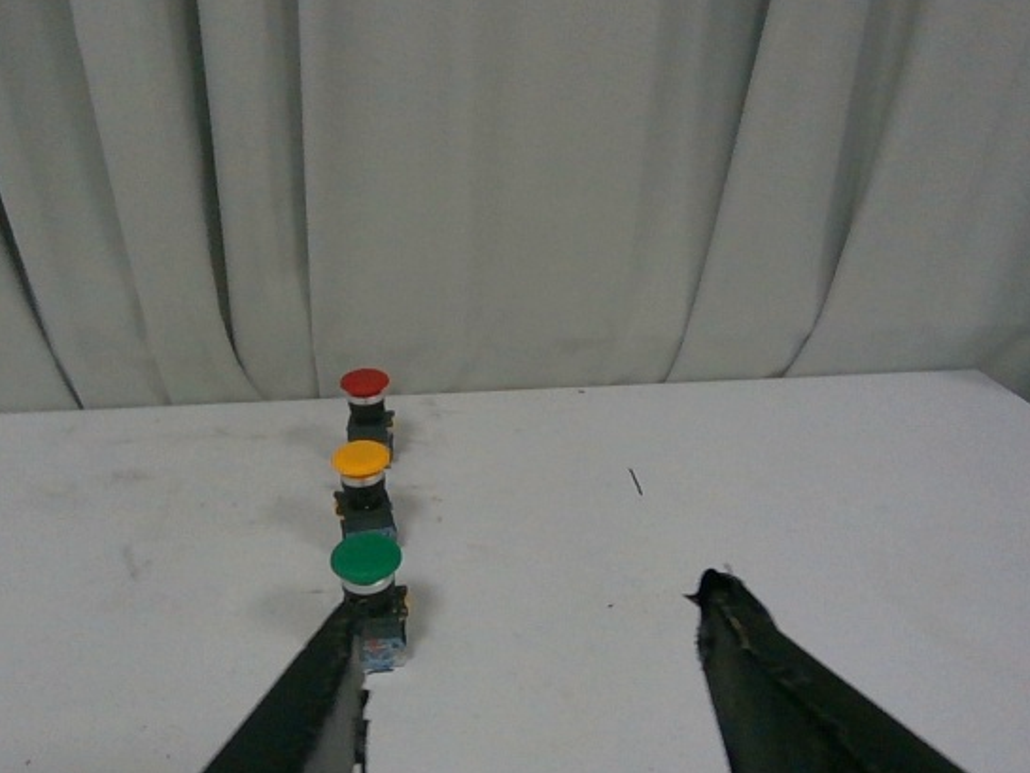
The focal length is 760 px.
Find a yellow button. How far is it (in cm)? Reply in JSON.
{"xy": [358, 460], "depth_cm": 48.1}
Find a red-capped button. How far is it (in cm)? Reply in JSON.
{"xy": [363, 384], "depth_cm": 57.8}
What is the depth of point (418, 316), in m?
0.66
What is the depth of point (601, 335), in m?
0.68
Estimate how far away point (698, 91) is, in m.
0.56
